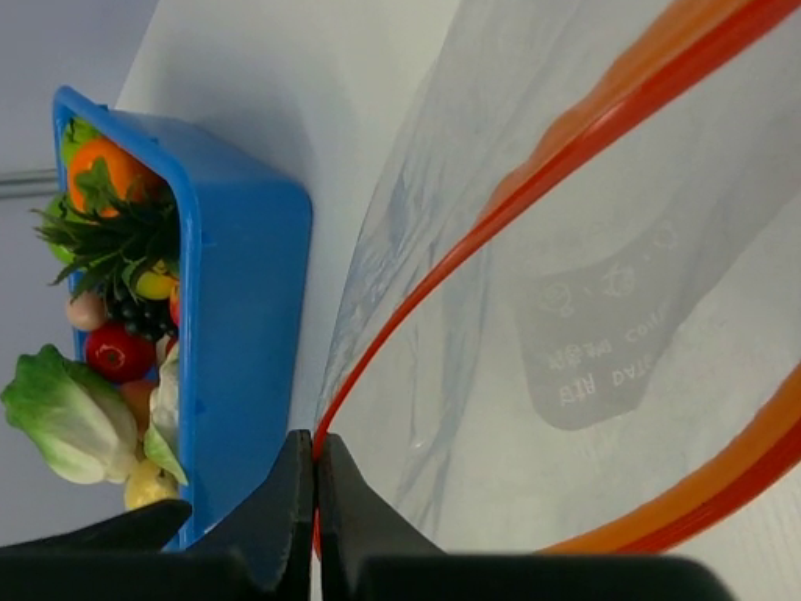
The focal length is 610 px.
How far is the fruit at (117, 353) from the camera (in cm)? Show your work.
Physical size ≈ 7.3 cm
Endpoints: (90, 336), (146, 372)
Size in pixels = sqrt((146 - 90)^2 + (372 - 336)^2) = 67 px
Depth = focal length * physical size / size in pixels = 610 * 7.3 / 67 = 66.5 cm
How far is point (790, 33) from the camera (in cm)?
22.7
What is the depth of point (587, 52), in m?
0.290
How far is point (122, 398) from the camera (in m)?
0.644
